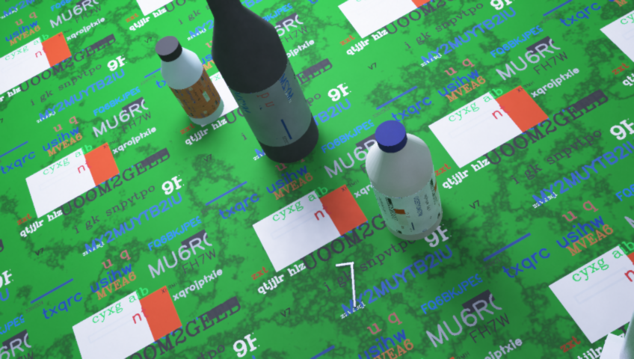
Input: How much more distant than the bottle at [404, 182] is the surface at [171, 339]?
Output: 11.5 cm.
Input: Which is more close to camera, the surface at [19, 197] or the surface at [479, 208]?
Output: The surface at [479, 208].
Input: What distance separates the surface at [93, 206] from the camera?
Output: 100.1 cm.
